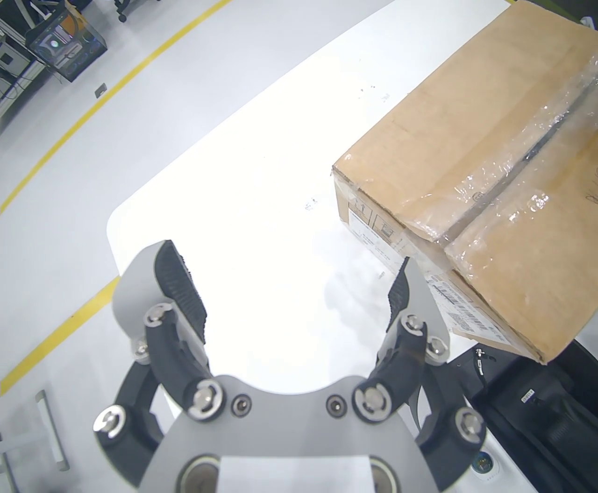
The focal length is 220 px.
Along the camera's viewing axis, pixel 462,285 is 17.7 cm out.
The distance from the camera to pixel 188,304 is 10.0 cm.
Depth-wise, of pixel 337,247 and pixel 110,474, the nearer is pixel 337,247.
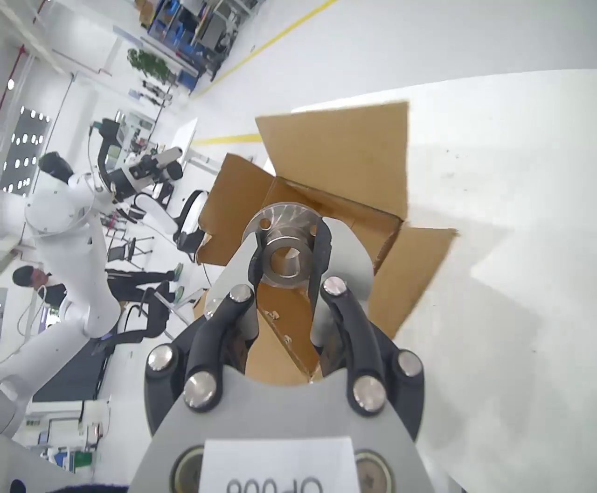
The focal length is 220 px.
Along the camera's viewing axis, pixel 129,374 is 344.0 cm out.
The distance from the camera to pixel 165,283 is 193.2 cm.
Depth-wise, of pixel 74,343 and pixel 258,147, the nearer is pixel 74,343.
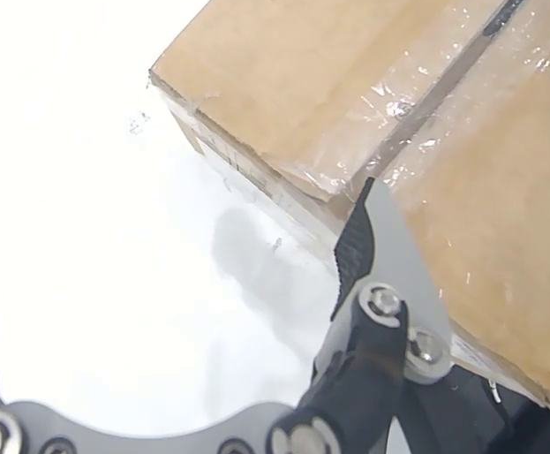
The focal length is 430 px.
Along the camera's viewing axis, pixel 426,164 is 20.9 cm out.
The distance from the camera to pixel 84,5 is 38.2 cm.
Depth-wise, of pixel 421,305 and pixel 409,141, the nearer is pixel 421,305.
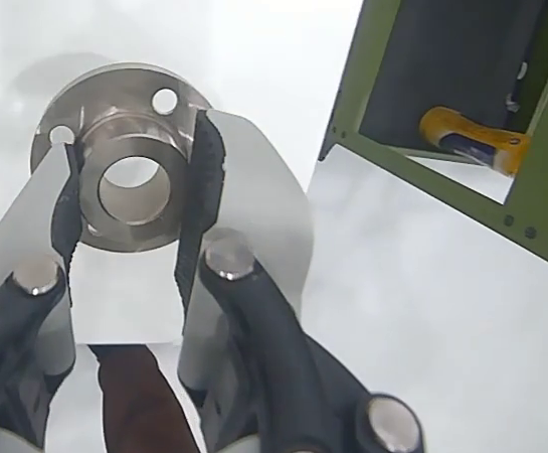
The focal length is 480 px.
Along the camera's viewing axis, pixel 74,417 is 103.1 cm out.
The distance from the camera to pixel 27,266 is 8.1 cm.
Depth-wise, of pixel 143,308 and pixel 347,115, the nearer is pixel 143,308.
